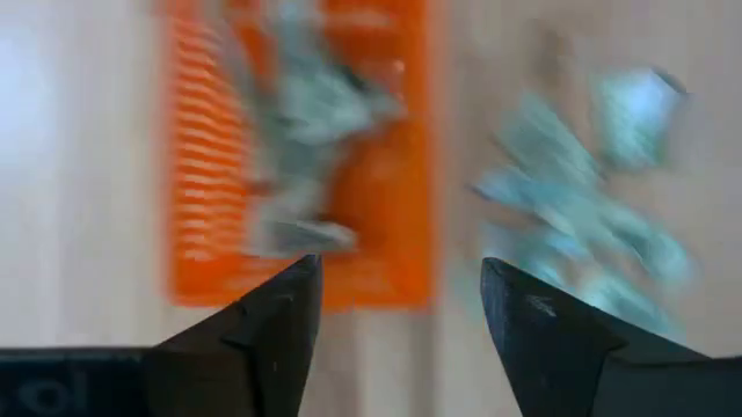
Relative to the jaws, the side-to-side position of the orange bin located at column 217, row 197 is 9.1 centimeters to the left.
Projected onto the approach axis, the distance from the fingertips to the orange bin located at column 217, row 197 comes to 8.7 centimeters.
